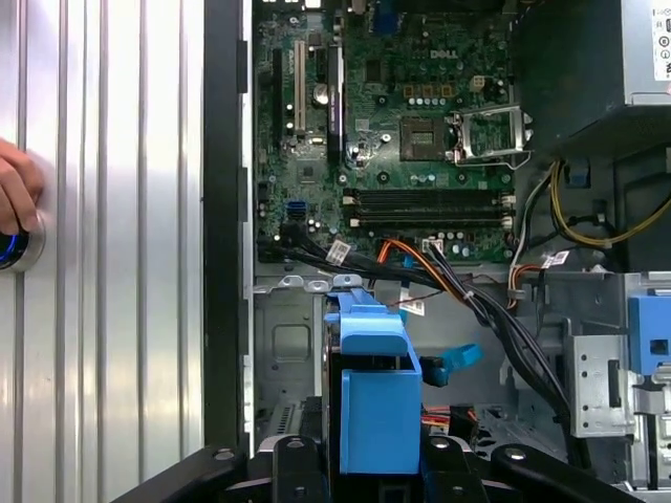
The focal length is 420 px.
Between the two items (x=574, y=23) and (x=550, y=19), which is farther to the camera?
(x=550, y=19)

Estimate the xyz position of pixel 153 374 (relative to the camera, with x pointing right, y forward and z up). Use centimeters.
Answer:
(-17.5, 40.4, -11.5)

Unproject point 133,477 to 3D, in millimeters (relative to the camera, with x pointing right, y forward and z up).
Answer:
(-193, 399, -214)

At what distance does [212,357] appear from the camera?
9.10 inches

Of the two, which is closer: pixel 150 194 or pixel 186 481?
pixel 186 481

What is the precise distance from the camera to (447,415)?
29.4 centimetres

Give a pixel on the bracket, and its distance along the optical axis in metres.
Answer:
(377, 402), 0.107 metres

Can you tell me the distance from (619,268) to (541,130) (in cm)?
15.6

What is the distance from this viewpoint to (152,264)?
0.408 metres

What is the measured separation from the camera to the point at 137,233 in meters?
0.409

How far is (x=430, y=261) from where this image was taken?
0.354 meters

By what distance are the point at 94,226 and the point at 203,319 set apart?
248 mm

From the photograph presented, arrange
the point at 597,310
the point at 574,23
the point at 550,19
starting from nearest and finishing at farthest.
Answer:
the point at 597,310
the point at 574,23
the point at 550,19

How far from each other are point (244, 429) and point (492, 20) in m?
0.419

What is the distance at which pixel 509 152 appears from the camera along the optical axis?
1.236 ft

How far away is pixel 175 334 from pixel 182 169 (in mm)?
164

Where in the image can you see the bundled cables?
[451, 277]

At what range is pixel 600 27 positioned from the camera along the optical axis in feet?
0.919

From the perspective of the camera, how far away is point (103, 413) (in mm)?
401
